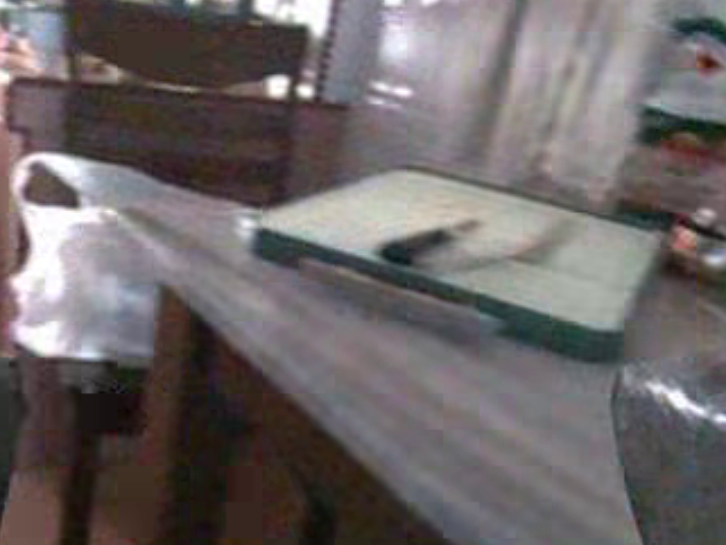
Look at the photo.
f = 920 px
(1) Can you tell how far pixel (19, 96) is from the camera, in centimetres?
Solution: 133.2 centimetres
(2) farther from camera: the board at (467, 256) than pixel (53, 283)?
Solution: No
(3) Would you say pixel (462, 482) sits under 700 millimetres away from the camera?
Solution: Yes
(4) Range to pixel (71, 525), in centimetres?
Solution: 111.0 centimetres
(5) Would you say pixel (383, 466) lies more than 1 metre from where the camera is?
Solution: No
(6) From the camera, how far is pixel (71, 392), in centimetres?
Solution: 104.5 centimetres
